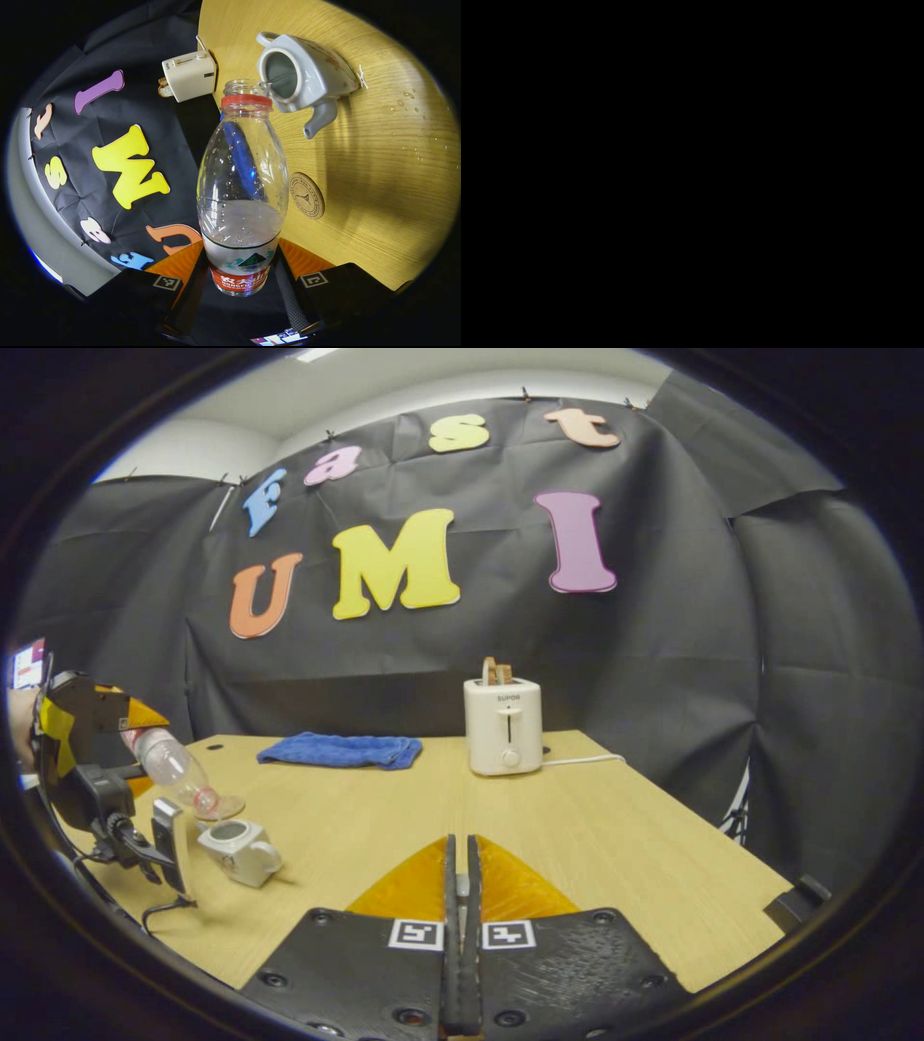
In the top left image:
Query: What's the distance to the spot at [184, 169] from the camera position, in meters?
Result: ~0.577m
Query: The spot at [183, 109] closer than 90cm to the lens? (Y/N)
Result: Y
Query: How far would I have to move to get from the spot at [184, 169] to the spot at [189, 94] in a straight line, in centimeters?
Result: ~31.4cm
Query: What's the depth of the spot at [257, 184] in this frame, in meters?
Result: ~0.084m
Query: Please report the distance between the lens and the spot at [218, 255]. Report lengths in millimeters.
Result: ~96mm
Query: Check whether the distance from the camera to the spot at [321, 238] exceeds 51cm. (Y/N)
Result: N
